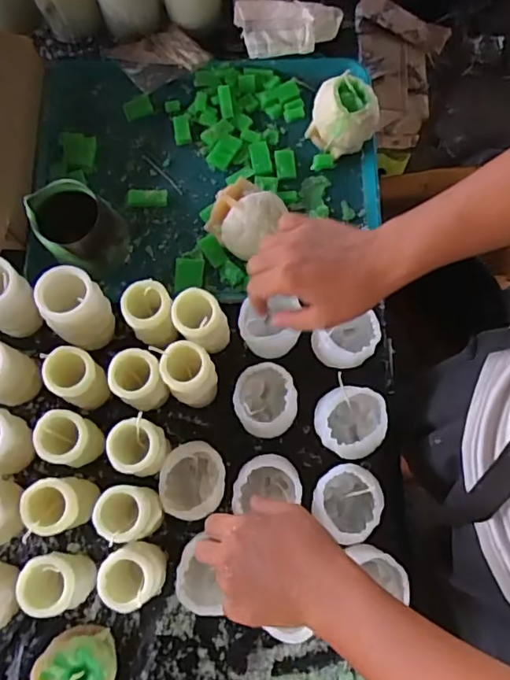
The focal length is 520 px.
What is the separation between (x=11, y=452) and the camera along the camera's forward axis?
0.52 metres

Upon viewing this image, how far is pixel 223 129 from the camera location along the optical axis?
68.3cm

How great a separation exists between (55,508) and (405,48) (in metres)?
1.09

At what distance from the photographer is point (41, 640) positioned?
0.55m

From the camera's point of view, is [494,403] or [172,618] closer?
[494,403]

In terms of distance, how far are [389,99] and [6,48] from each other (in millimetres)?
718

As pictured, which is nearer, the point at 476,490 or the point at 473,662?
the point at 473,662

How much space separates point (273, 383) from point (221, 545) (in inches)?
8.20

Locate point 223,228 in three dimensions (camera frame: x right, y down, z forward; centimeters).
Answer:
(-3.6, -13.0, 61.1)

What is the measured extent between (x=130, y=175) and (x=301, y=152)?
227 millimetres

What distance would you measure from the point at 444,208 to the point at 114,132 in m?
0.47

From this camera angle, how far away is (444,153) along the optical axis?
1415 mm

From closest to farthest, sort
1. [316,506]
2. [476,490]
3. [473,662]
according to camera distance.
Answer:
[473,662]
[476,490]
[316,506]

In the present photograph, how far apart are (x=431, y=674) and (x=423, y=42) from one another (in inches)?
45.37

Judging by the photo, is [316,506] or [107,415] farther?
[107,415]

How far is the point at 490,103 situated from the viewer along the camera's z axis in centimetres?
148.0

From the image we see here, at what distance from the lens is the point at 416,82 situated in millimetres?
1078

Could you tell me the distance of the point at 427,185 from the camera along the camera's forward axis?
1233 mm

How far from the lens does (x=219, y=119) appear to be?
0.69 meters

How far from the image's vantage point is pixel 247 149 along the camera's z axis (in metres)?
0.68

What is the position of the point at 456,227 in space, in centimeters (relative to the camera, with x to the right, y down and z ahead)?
(16.2, -9.0, 42.1)

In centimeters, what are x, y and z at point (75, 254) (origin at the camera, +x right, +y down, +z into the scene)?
(-19.6, -9.3, 57.3)

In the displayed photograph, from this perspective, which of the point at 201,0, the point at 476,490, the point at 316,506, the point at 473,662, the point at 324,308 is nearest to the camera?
the point at 473,662
